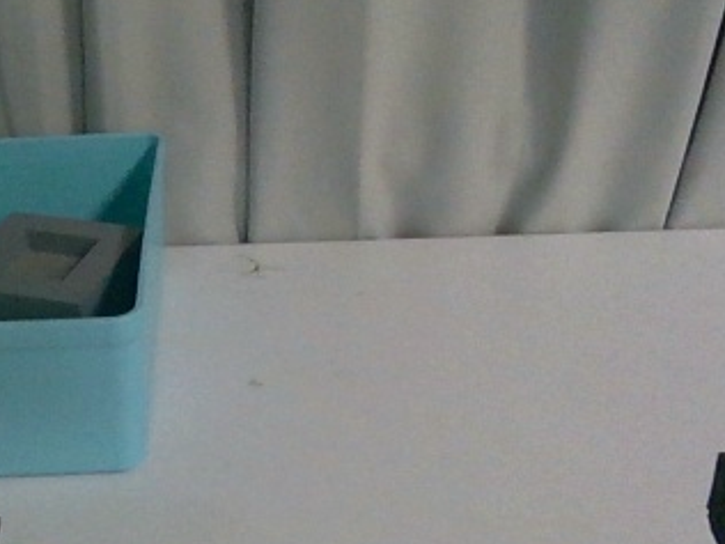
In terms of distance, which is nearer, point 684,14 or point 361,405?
point 361,405

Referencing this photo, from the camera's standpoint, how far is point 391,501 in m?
0.469

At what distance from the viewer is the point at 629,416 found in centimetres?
54.5

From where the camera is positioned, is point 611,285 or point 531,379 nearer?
point 531,379

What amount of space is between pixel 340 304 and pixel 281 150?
0.391ft

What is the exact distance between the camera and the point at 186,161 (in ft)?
2.133

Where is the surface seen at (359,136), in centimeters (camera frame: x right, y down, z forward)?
(-0.4, -9.5, 65.0)

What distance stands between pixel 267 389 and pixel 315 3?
0.811 feet

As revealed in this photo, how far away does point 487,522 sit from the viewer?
46.2 centimetres

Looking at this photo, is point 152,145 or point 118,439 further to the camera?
point 152,145

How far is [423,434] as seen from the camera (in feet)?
1.696

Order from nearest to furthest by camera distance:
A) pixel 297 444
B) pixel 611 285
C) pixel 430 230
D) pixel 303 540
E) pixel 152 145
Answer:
pixel 303 540 < pixel 297 444 < pixel 152 145 < pixel 611 285 < pixel 430 230

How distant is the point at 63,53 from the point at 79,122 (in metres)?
0.053

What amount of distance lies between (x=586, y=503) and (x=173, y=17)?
386 mm

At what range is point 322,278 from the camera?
0.656 m

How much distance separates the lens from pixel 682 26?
63.8 centimetres

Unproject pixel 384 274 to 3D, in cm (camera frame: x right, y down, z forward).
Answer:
(1.4, 0.2, 66.7)

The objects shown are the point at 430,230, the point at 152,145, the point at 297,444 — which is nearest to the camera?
the point at 297,444

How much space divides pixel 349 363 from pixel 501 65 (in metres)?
0.240

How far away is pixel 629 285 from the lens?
67.1 centimetres

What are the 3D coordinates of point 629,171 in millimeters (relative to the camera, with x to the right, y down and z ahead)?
(195, -75, 713)

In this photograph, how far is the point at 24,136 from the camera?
1.998ft

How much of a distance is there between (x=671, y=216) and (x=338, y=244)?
259mm
